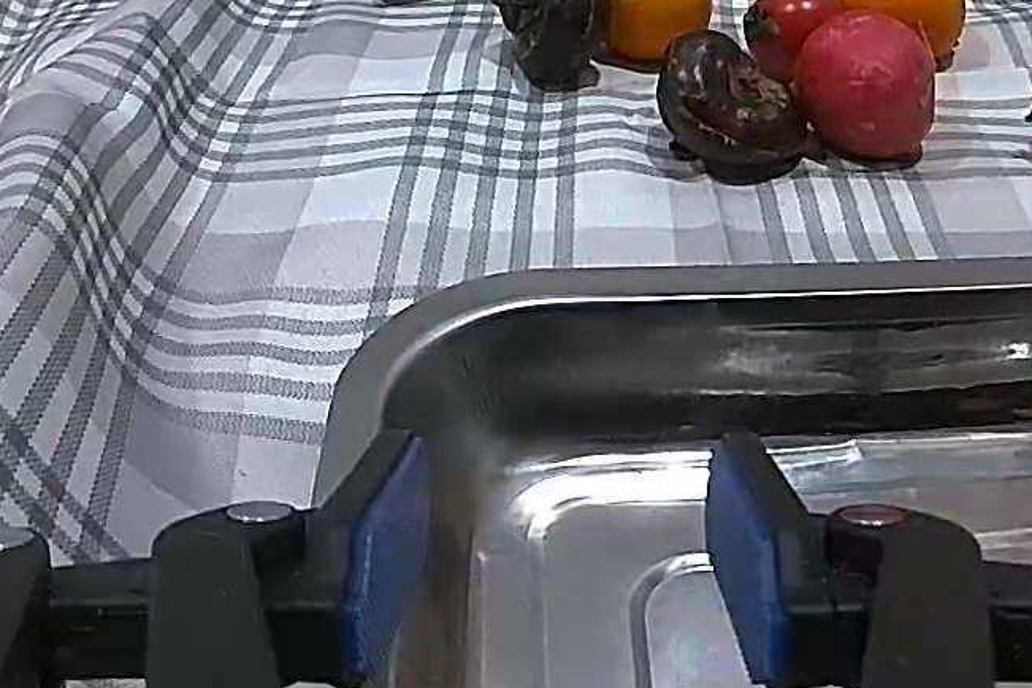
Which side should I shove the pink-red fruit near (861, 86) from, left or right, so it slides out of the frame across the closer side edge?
Left
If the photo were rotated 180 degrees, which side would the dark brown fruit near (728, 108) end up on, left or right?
Left
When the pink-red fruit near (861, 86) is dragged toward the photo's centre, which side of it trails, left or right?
Right
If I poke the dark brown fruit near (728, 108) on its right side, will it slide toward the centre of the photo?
Yes
